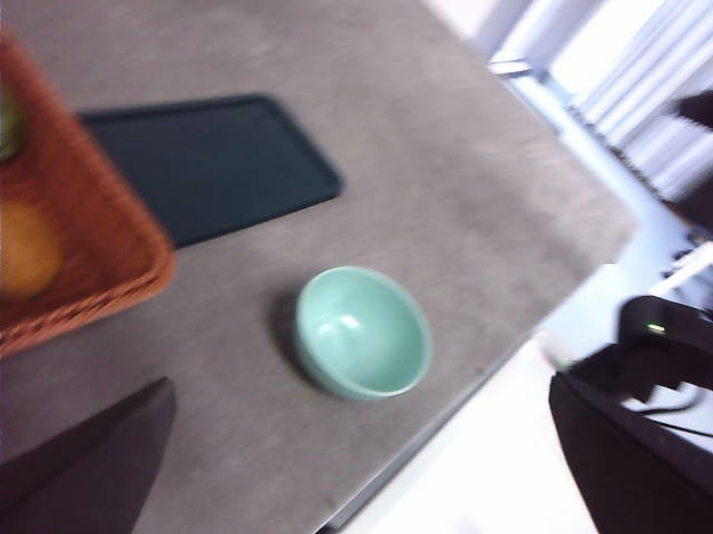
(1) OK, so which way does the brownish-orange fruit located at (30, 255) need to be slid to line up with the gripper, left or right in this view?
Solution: Right
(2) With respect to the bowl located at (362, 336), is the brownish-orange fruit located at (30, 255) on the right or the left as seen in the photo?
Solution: Left
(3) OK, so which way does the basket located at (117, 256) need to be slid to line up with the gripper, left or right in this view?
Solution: Right
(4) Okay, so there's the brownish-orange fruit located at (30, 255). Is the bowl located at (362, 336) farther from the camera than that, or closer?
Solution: Farther
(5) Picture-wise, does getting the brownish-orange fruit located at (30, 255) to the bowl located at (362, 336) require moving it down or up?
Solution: Down
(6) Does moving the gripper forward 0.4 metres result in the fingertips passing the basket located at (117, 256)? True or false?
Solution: True
